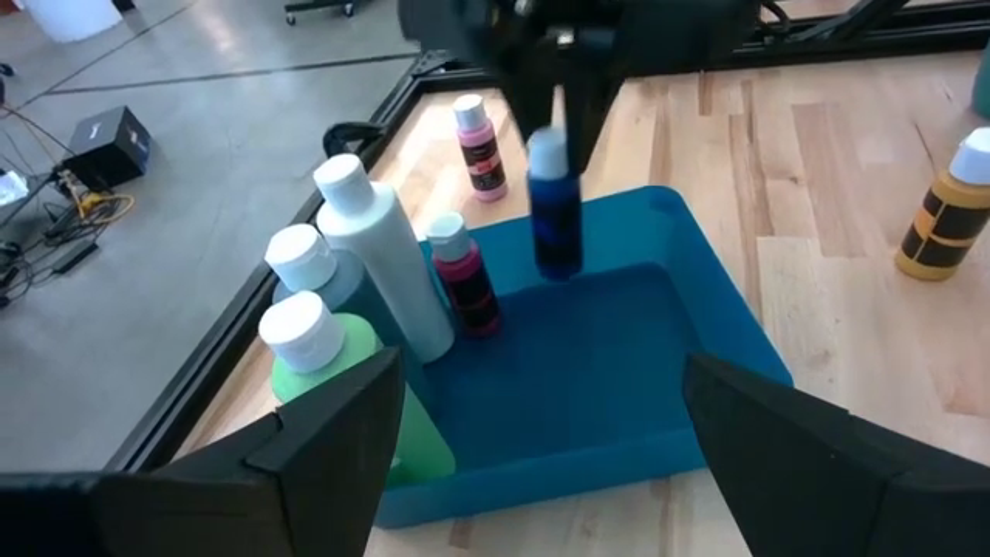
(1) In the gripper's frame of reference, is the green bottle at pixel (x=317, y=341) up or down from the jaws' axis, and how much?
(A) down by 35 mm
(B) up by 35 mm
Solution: A
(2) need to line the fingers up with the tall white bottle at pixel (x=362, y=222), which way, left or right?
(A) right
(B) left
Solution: B
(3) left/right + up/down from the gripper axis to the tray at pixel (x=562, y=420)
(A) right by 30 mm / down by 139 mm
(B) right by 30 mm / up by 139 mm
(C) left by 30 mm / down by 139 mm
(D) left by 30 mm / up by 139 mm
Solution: A
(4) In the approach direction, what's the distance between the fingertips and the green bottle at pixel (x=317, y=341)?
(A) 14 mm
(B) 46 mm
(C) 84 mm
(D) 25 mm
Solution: C
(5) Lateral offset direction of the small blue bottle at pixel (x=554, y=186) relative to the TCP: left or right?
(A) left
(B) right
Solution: B
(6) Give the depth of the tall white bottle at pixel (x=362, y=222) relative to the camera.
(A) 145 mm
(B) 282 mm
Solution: B
